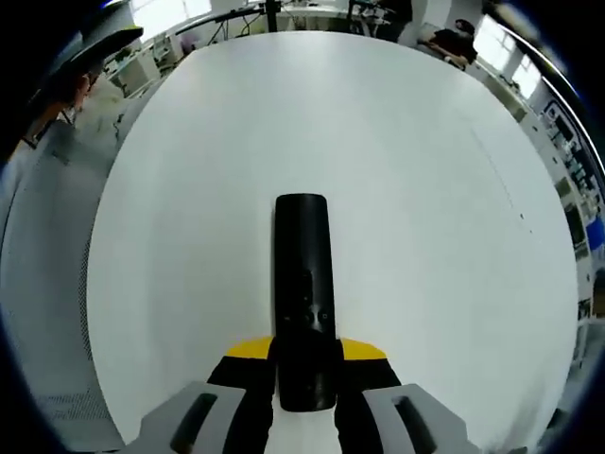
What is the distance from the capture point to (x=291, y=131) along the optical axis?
18.2 centimetres

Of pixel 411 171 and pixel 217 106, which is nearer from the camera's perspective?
pixel 411 171

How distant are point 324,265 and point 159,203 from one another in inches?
6.64

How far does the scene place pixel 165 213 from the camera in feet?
0.505

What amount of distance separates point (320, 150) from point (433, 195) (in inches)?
4.70

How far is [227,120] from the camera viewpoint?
0.624 feet

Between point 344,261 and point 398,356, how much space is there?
0.286ft

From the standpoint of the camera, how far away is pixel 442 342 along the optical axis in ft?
0.401

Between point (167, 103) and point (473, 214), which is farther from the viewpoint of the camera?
point (167, 103)

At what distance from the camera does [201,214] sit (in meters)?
0.154

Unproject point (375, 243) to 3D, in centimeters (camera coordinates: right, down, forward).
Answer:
(5.6, 0.1, 14.7)

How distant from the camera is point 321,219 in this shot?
136 mm

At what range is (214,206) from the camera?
15.6cm

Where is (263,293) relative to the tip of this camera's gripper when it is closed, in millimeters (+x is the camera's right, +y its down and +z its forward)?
(-40, -19, 8)

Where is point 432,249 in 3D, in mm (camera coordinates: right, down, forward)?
(111, 6, 147)

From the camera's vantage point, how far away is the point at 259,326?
0.129m

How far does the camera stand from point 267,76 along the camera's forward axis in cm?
22.6

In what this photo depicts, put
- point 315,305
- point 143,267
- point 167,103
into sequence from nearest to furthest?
point 315,305
point 143,267
point 167,103

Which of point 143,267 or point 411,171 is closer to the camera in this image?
point 143,267

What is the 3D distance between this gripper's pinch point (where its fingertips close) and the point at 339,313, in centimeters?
1.5

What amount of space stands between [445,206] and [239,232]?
19.4cm

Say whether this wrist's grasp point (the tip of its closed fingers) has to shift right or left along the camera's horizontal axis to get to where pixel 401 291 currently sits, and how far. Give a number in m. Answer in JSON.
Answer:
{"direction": "right", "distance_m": 0.063}

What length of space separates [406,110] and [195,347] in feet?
1.180

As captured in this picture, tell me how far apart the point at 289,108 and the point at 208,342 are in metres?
0.250

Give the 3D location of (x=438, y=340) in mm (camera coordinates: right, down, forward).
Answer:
(112, 83, 123)

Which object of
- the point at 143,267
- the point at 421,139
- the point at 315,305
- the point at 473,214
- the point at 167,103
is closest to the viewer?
the point at 315,305

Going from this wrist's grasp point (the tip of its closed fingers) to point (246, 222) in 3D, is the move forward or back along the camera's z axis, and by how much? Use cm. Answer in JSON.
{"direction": "forward", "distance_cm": 2.4}
